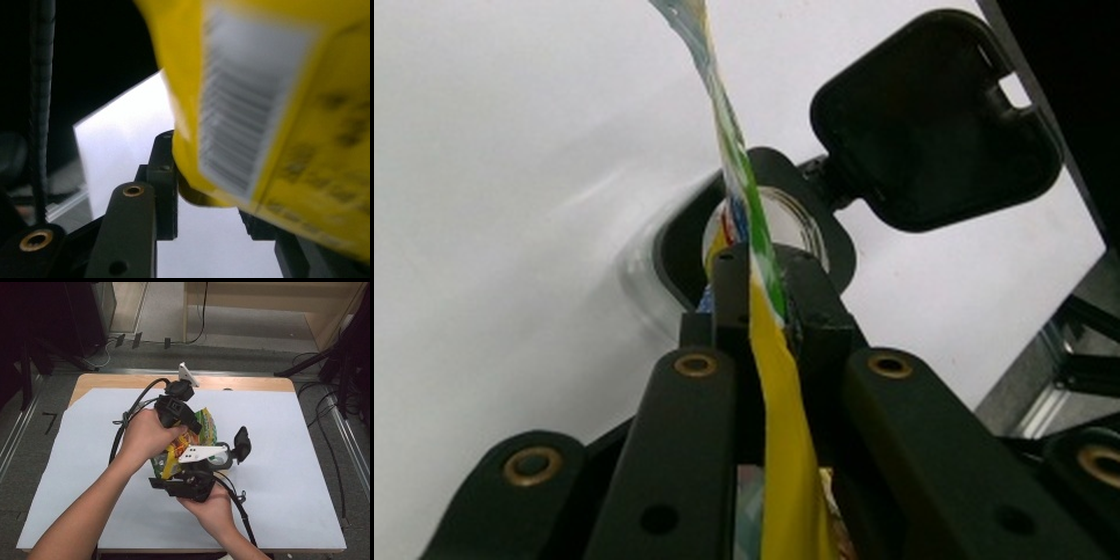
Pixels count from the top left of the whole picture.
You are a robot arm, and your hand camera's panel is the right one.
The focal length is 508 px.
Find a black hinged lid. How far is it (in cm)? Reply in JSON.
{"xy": [932, 124], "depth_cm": 17.5}
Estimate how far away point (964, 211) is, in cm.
18.8
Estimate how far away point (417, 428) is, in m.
0.23
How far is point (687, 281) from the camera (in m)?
0.19
